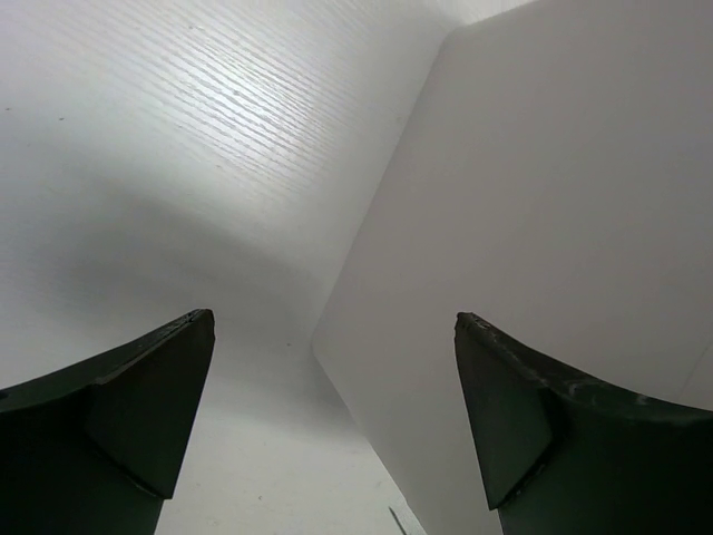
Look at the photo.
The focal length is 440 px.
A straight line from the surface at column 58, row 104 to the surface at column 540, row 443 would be 280 millimetres long.
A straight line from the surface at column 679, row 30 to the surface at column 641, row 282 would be 90 millimetres long.
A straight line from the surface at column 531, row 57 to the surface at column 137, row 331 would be 280 millimetres long.
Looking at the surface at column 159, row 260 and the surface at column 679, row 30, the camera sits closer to the surface at column 679, row 30.
